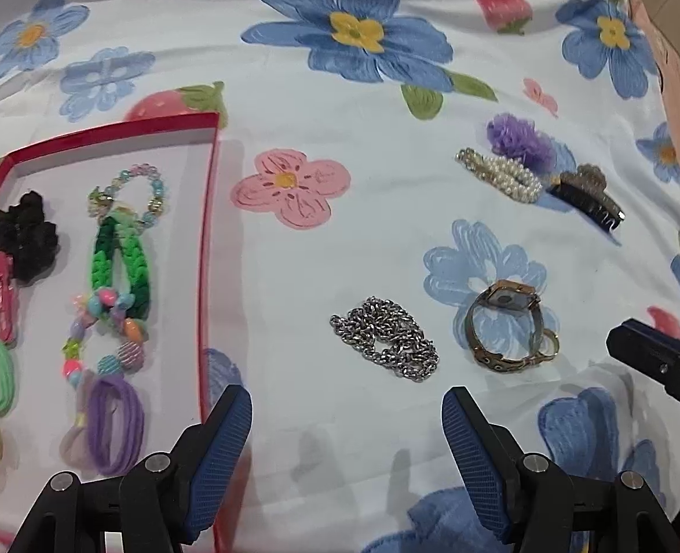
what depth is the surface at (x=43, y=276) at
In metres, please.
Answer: 0.177 metres
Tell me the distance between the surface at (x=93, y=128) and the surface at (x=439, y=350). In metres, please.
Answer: 0.308 metres
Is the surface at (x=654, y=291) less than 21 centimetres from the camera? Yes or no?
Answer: no
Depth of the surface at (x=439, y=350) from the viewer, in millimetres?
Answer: 201 millimetres
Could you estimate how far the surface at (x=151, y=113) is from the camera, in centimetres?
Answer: 26.6 centimetres
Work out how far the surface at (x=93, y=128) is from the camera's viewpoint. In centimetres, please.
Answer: 22.2 centimetres
